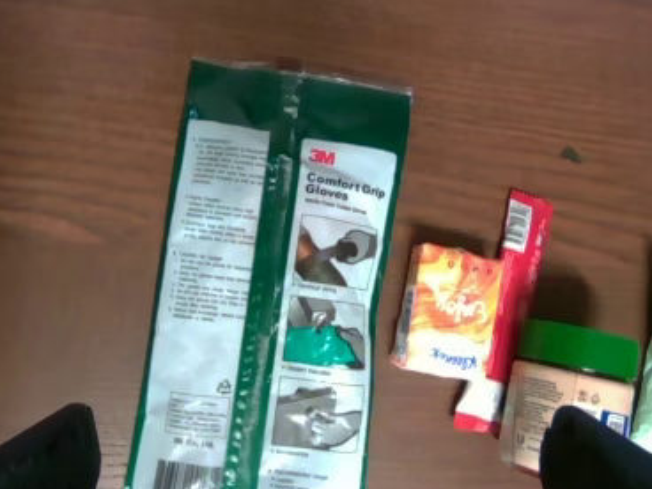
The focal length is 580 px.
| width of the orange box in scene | 5.6 centimeters |
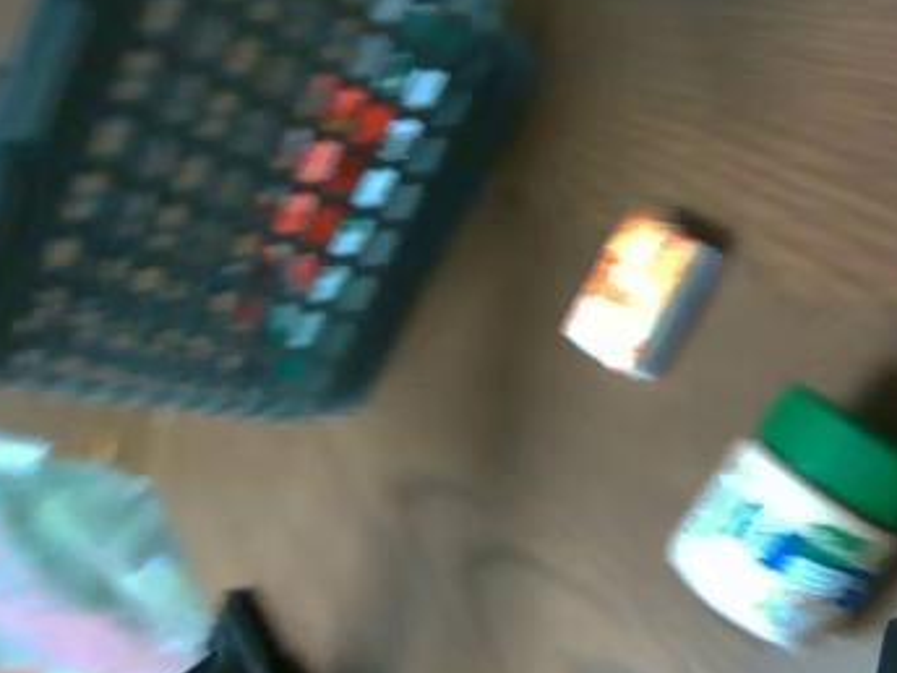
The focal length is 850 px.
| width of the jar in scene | 6.9 centimeters |
